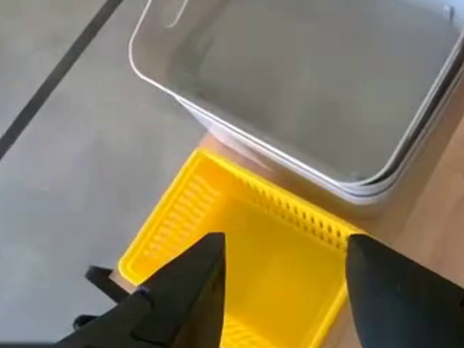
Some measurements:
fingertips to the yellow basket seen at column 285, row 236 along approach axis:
24.2 cm
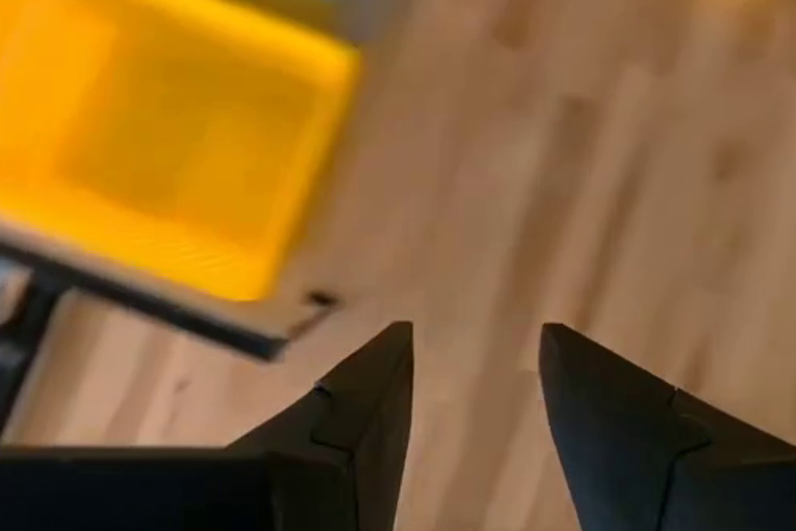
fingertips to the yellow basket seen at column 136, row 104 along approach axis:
18.1 cm
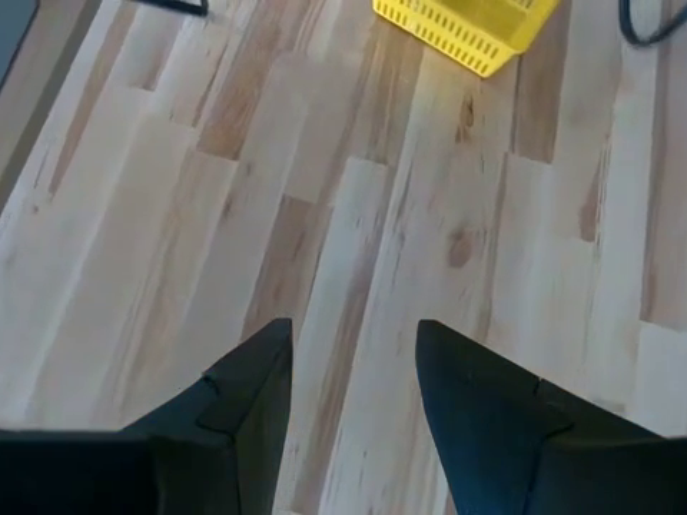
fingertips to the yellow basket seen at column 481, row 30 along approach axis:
32.9 cm
